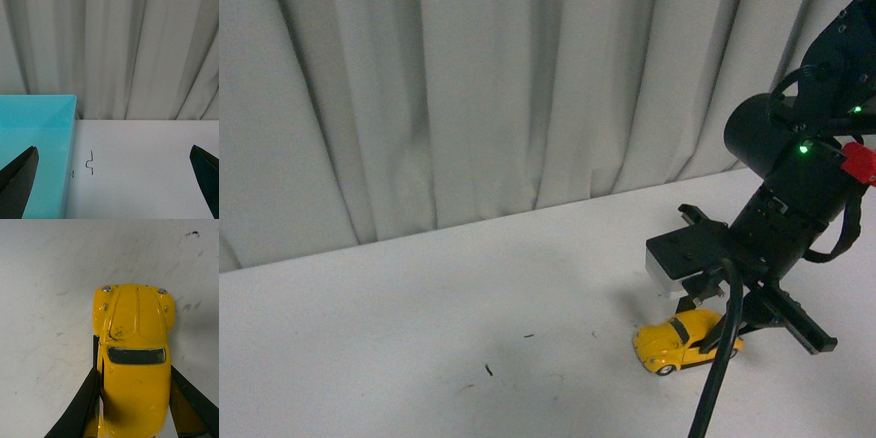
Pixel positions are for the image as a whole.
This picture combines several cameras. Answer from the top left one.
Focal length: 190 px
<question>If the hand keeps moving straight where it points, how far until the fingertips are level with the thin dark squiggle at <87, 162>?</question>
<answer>Roughly 22.9 cm.</answer>
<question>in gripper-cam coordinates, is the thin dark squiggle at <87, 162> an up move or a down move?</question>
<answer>Down.</answer>
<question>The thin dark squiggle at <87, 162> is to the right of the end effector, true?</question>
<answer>No.</answer>
